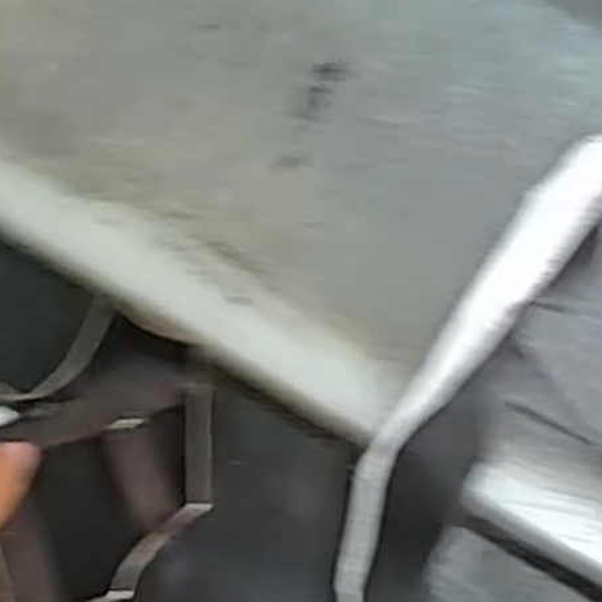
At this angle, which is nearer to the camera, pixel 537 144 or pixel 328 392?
pixel 328 392

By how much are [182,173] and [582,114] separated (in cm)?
22.3

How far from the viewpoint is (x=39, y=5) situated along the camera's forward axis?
1.684ft

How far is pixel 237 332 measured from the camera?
0.453m

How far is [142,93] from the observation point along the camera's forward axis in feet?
1.631

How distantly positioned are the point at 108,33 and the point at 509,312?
0.880ft

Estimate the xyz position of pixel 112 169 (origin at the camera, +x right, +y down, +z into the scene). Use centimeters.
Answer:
(-9.8, -6.9, 48.1)

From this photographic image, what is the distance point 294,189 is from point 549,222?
0.445 feet

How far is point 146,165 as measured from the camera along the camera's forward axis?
484mm

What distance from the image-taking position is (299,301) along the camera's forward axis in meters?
0.460

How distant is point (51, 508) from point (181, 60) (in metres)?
0.245

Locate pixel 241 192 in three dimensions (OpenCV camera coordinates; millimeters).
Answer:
(-31, -57, 480)

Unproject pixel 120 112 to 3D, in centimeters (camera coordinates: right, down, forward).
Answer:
(-9.7, -10.1, 49.2)

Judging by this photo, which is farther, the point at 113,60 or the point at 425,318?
the point at 113,60

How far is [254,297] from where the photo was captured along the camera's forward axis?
18.12 inches

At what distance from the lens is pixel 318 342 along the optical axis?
45.1 centimetres

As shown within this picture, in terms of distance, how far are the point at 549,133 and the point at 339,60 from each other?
4.85 inches

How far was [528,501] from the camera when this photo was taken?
0.429m

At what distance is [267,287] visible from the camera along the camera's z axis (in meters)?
0.463

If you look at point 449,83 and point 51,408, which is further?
point 449,83

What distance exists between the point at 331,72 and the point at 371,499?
231mm
